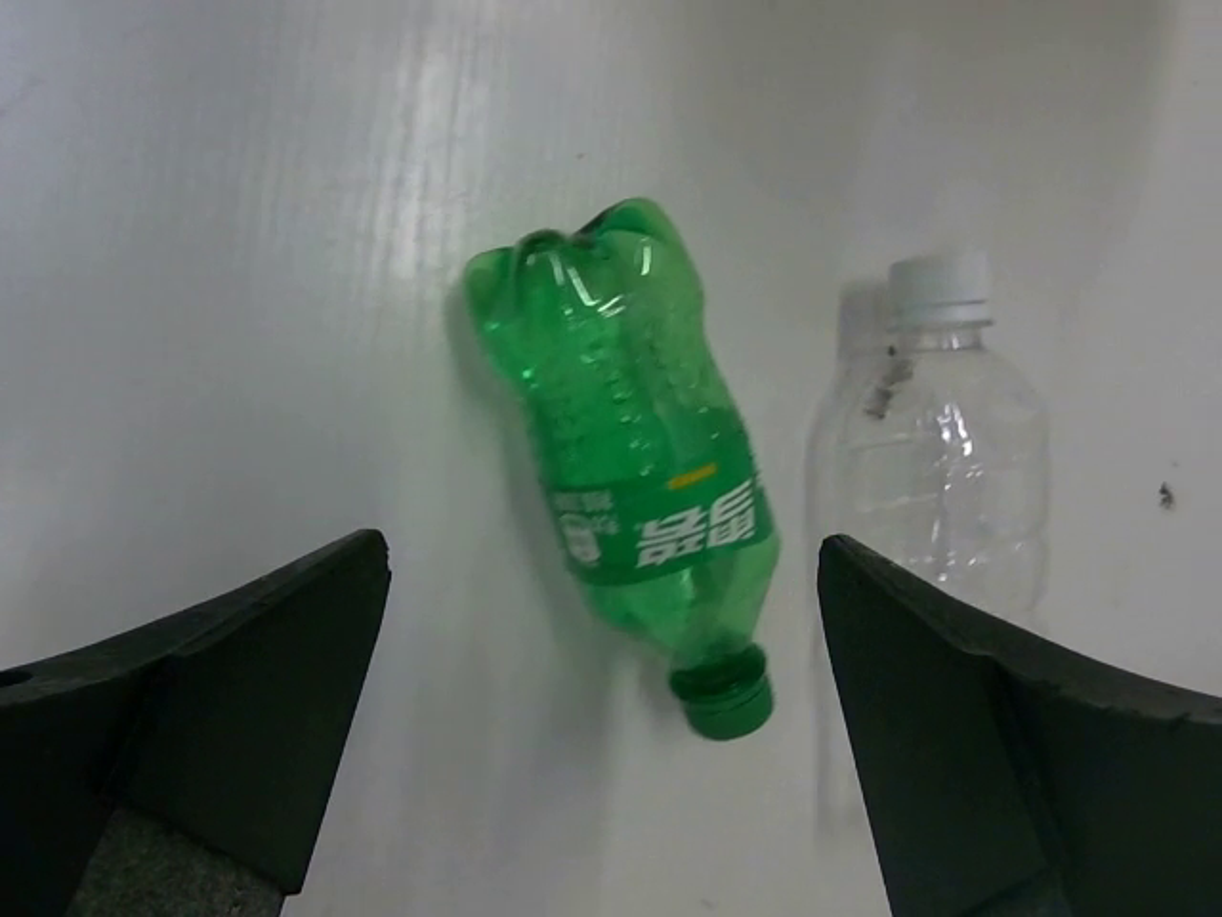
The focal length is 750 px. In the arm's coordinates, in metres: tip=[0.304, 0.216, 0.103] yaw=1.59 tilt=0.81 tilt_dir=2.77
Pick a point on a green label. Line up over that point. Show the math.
Green label: pixel (642, 530)
Going straight down, the gripper lands at: (503, 479)
Offset right in the image ≈ 0.023 m
Offset up in the image ≈ -0.005 m
Image right, in the arm's axes = (cos(yaw), sin(yaw)) = (cos(1.59), sin(1.59)) = (-0.019, 1.000)
Image up, in the arm's axes = (-sin(yaw), cos(yaw)) = (-1.000, -0.019)
Move = offset right * image right + offset up * image up = 0.023 * (-0.019, 1.000) + (-0.005) * (-1.000, -0.019) = (0.005, 0.023) m
Goal = tip + move = (0.304, 0.216) + (0.005, 0.023) = (0.309, 0.239) m
Length of the move = sqrt(0.005^2 + 0.023^2) = 0.024 m
Lined up already (within 0.02 m)? 0.024 >= 0.02, so no
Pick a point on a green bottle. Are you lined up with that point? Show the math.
Green bottle: pixel (587, 316)
Going straight down, the gripper lands at: (503, 479)
Offset right in the image ≈ 0.010 m
Offset up in the image ≈ 0.047 m
Image right, in the arm's axes = (cos(yaw), sin(yaw)) = (cos(1.59), sin(1.59)) = (-0.019, 1.000)
Image up, in the arm's axes = (-sin(yaw), cos(yaw)) = (-1.000, -0.019)
Move = offset right * image right + offset up * image up = 0.010 * (-0.019, 1.000) + 0.047 * (-1.000, -0.019) = (-0.047, 0.009) m
Goal = tip + move = (0.304, 0.216) + (-0.047, 0.009) = (0.257, 0.225) m
Length of the move = sqrt((-0.047)^2 + 0.009^2) = 0.048 m
Lined up (within 0.02 m)? 0.048 >= 0.02, so no
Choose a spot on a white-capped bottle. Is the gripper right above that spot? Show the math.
White-capped bottle: pixel (927, 469)
Going straight down, the gripper lands at: (503, 479)
Offset right in the image ≈ 0.144 m
Offset up in the image ≈ -0.002 m
Image right, in the arm's axes = (cos(yaw), sin(yaw)) = (cos(1.59), sin(1.59)) = (-0.019, 1.000)
Image up, in the arm's axes = (-sin(yaw), cos(yaw)) = (-1.000, -0.019)
Move = offset right * image right + offset up * image up = 0.144 * (-0.019, 1.000) + (-0.002) * (-1.000, -0.019) = (-0.001, 0.144) m
Goal = tip + move = (0.304, 0.216) + (-0.001, 0.144) = (0.303, 0.360) m
Length of the move = sqrt((-0.001)^2 + 0.144^2) = 0.144 m
Lined up (within 0.02 m)? 0.144 >= 0.02, so no
